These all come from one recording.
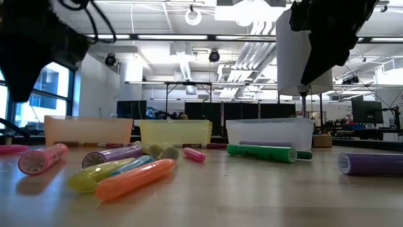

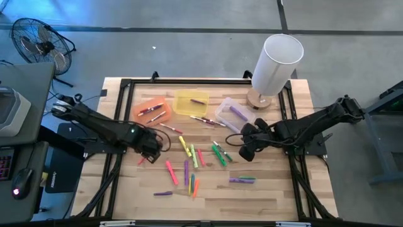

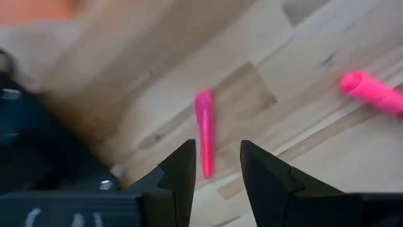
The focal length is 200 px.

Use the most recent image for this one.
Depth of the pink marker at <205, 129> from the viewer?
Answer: 18.4 cm
